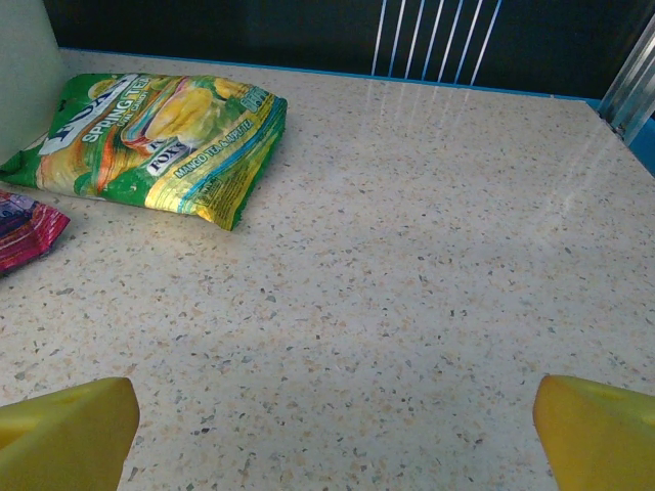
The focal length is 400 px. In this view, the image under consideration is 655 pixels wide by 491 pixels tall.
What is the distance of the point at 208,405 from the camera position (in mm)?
165

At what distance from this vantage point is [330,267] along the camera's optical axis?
223 millimetres

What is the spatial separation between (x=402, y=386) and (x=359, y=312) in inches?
1.67

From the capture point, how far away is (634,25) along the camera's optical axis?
0.394m

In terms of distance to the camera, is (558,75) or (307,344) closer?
(307,344)

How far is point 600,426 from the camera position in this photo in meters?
0.073

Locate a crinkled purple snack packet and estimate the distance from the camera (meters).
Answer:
[26,230], 0.203 meters

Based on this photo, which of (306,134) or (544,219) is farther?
(306,134)

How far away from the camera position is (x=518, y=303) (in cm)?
21.9

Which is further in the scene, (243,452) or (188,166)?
(188,166)

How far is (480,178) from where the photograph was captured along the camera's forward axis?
29.8 cm

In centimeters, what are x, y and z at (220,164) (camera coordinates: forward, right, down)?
(23.0, -6.2, -4.9)

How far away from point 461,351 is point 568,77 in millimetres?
390

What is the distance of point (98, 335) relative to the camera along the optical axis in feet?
0.598

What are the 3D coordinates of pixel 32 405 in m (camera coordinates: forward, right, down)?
(0.077, -0.058, 0.030)

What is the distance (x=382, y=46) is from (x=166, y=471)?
1.353 feet

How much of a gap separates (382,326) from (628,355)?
0.416 feet

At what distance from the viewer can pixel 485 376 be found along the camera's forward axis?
18.6 centimetres
